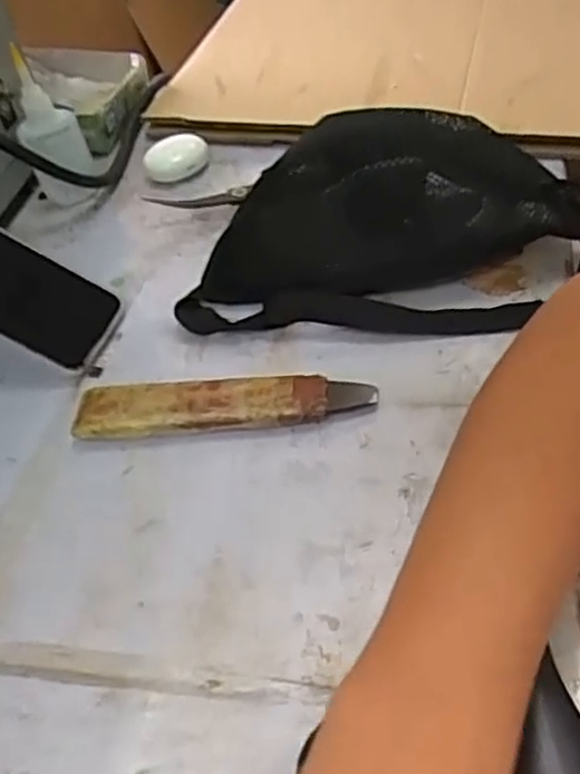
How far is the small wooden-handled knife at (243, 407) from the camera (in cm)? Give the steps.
Opposite edges: (77, 414), (379, 395)
Actual size across the line of sight ≈ 19.5 cm
Apparent size = √((379 − 77)² + (414 − 395)²) = 303 px
Focal length ≈ 740 px
Depth = focal length × actual size / apparent size = 740 × 19.5 / 303 = 47.6 cm
